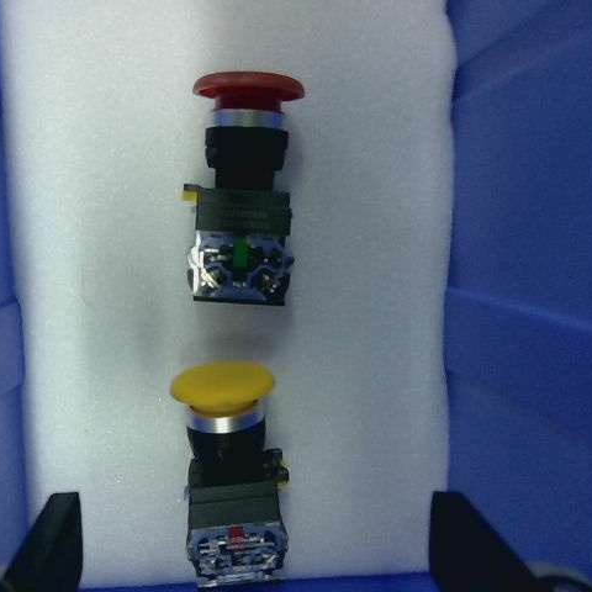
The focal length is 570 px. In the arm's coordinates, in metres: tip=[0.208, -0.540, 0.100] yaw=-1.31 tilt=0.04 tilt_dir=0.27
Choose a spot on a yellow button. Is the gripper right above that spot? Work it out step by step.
Yellow button: at (220, 387)
Spot straight below the gripper: (252, 446)
Offset right in the image ≈ -0.011 m
Offset up in the image ≈ 0.022 m
Image right, in the arm's axes = (cos(yaw), sin(yaw)) = (cos(-1.31), sin(-1.31)) = (0.258, -0.966)
Image up, in the arm's axes = (-sin(yaw), cos(yaw)) = (0.966, 0.258)
Move = offset right * image right + offset up * image up = -0.011 * (0.258, -0.966) + 0.022 * (0.966, 0.258) = (0.018, 0.016) m
New position = tip + move = (0.208, -0.540) + (0.018, 0.016) = (0.226, -0.524) m
Distance to move = sqrt(0.018^2 + 0.016^2) = 0.024 m
Lined up (within 0.02 m)? 0.024 >= 0.02, so no
